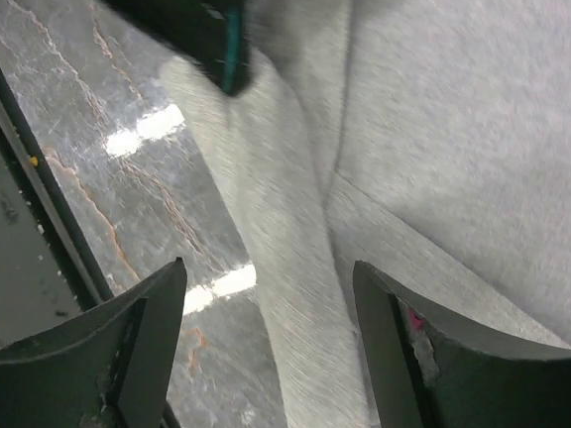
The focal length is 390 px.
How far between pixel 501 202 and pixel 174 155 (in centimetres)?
18.1

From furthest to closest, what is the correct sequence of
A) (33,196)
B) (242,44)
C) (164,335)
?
(33,196), (242,44), (164,335)

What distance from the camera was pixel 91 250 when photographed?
9.21 inches

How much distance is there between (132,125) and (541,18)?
0.728ft

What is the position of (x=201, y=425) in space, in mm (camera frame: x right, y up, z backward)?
(-54, -137, -246)

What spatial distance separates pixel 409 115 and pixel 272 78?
7.5 cm

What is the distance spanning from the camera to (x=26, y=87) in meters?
0.222

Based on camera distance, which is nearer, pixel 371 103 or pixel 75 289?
pixel 371 103

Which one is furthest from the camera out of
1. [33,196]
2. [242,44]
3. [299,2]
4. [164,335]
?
[33,196]

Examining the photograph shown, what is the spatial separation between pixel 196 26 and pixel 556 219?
20.4 cm

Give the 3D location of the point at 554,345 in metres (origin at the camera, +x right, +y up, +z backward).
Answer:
(0.147, -0.072, -0.214)

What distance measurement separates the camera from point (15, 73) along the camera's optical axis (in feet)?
0.725

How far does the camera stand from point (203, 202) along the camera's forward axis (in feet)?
0.733

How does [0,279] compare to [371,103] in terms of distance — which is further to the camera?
[0,279]

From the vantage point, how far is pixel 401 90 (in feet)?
0.674

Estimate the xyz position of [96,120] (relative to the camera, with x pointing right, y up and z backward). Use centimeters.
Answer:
(-11.0, 5.4, -22.1)

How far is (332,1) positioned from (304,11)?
0.59 inches

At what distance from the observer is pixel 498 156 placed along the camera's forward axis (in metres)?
0.207

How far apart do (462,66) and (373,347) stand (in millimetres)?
156

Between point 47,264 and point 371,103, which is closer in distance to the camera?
point 371,103

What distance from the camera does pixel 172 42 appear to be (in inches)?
6.15

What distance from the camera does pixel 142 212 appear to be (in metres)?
0.227

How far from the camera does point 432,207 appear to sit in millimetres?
213
